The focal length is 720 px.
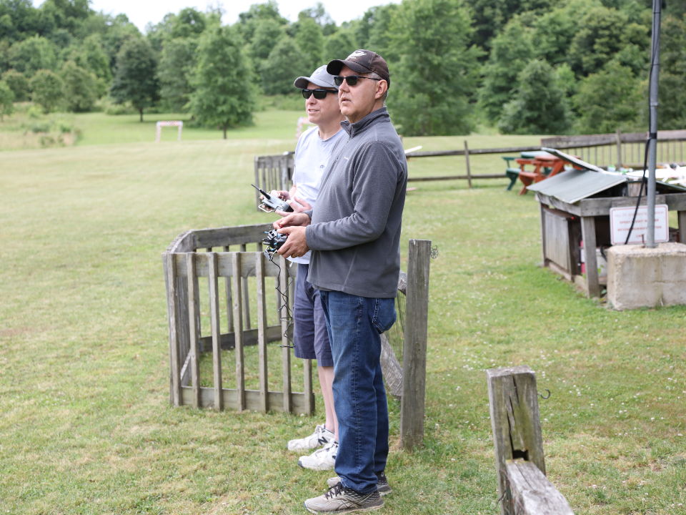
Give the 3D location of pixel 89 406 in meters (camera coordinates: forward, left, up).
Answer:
(5.38, 1.89, -1.11)

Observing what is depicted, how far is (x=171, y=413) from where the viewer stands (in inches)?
204

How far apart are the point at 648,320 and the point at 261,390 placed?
3.97 meters

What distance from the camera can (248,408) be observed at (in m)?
5.19

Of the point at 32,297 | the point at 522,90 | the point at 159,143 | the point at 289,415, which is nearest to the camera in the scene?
the point at 289,415

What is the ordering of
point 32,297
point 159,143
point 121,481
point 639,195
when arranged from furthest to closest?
point 159,143, point 32,297, point 639,195, point 121,481

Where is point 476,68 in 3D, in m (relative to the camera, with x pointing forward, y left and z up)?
(74.44, -13.78, 19.55)

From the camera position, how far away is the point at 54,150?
4078 cm

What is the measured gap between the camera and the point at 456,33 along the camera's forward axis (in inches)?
2726

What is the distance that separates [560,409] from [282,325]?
2.17 metres

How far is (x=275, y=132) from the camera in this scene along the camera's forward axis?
60.3 metres

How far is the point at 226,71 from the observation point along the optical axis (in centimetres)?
7356

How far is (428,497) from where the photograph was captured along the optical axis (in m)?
3.84

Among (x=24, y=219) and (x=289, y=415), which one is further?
(x=24, y=219)

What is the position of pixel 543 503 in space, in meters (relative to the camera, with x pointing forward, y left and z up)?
(2.10, -0.59, -0.72)

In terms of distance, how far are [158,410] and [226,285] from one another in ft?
4.67

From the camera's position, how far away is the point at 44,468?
434cm

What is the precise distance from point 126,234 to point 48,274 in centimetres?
345

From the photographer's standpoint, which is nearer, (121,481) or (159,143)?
(121,481)

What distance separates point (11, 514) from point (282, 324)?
8.01ft

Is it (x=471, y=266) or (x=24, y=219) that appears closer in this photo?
(x=471, y=266)

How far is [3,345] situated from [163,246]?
5434 millimetres

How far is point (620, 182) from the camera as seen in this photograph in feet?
25.5
